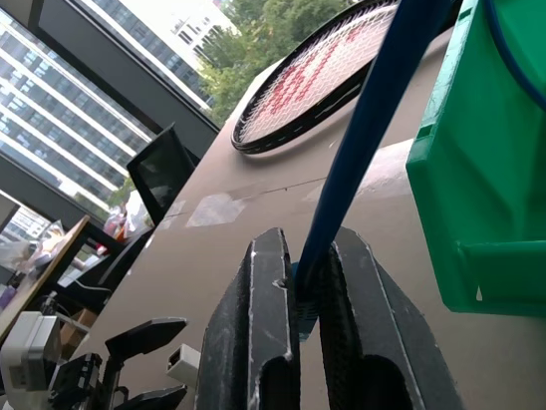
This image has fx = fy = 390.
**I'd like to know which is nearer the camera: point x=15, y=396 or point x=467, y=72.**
point x=467, y=72

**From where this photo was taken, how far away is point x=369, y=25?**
53.7 centimeters

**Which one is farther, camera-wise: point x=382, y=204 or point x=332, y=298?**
point x=382, y=204

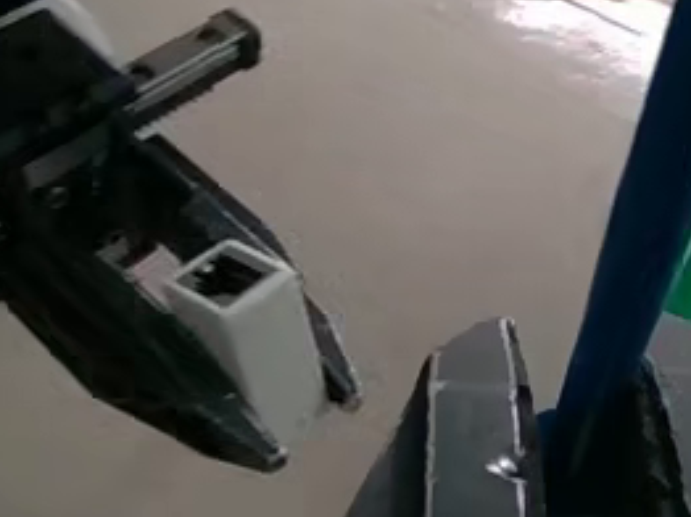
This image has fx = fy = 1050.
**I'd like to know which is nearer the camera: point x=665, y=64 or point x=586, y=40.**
point x=665, y=64

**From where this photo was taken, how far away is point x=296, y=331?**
18.6 centimeters

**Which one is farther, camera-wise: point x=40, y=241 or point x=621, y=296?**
point x=40, y=241

